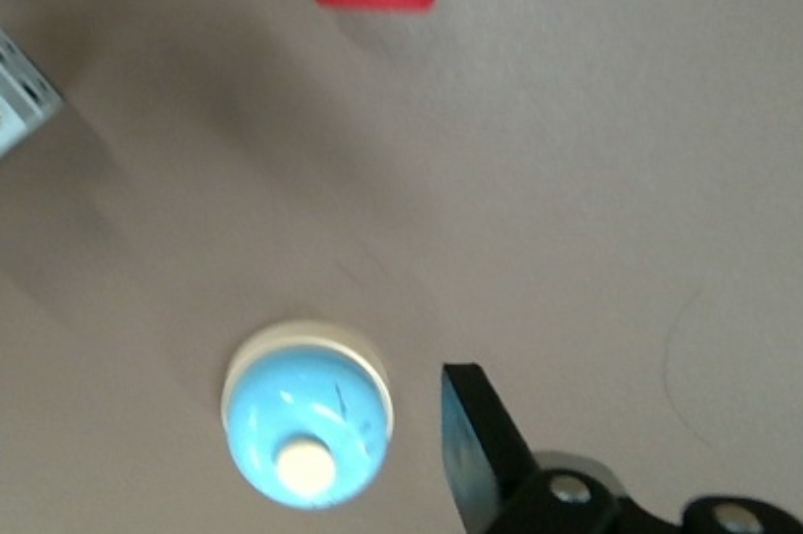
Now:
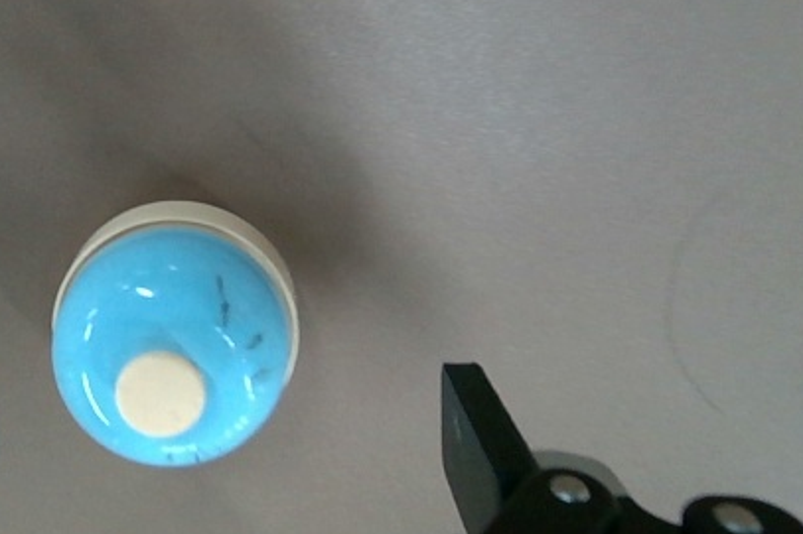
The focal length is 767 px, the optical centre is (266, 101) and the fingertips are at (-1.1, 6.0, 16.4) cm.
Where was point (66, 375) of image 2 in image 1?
[240, 453]
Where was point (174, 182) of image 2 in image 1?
[297, 307]
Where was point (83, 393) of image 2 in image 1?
[253, 465]
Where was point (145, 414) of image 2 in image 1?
[296, 480]
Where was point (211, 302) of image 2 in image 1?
[332, 404]
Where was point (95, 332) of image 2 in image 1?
[257, 425]
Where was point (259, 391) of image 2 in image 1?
[369, 457]
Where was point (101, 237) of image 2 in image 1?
[251, 351]
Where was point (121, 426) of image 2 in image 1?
[280, 487]
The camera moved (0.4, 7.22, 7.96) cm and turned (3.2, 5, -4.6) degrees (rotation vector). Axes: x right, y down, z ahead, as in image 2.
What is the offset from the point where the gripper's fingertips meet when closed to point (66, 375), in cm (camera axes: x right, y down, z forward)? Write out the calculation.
In image 1: (240, 453)
Lens distortion: small
With the camera's turn undone = (240, 453) rotated by (-3.2, -5, 4.6) degrees = (140, 503)
Disparity in y = 503 - 375 = 128 px
Pixels from centre = 503 - 101 = 402 px
Depth = (focal length * move down - pixels from centre * move ahead) / disparity = (767 * 7.22 - 402 * 7.96) / 128 = (5537.74 - 3199.92) / 128 = 2337.82 / 128 = 18.3 cm
Right of the camera = (x - centre x) * depth / focal length = (66 - 266) * 18.3 / 767 = -4.8 cm
Down from the camera = (y - centre y) * depth / focal length = (375 - 101) * 18.3 / 767 = 6.5 cm
From the fingertips = (right, down, depth) - fingertips = (-4.8, 6.5, 18.3) - (-1.1, 6.0, 16.4) = (-3.7, 0.5, 1.9) cm
Between the fingers? no
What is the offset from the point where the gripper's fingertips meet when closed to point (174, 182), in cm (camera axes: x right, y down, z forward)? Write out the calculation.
In image 1: (297, 307)
Lens distortion: small
With the camera's turn undone = (297, 307) rotated by (-3.2, -5, 4.6) degrees = (211, 353)
Disparity in y = 353 - 182 = 171 px
Pixels from centre = 353 - 101 = 252 px
Depth = (focal length * move down - pixels from centre * move ahead) / disparity = (767 * 7.22 - 252 * 7.96) / 171 = (5537.74 - 2005.92) / 171 = 3531.82 / 171 = 20.7 cm
Right of the camera = (x - centre x) * depth / focal length = (174 - 266) * 20.7 / 767 = -2.5 cm
Down from the camera = (y - centre y) * depth / focal length = (182 - 101) * 20.7 / 767 = 2.2 cm
From the fingertips = (right, down, depth) - fingertips = (-2.5, 2.2, 20.7) - (-1.1, 6.0, 16.4) = (-1.4, -3.8, 4.3) cm
Between the fingers? no
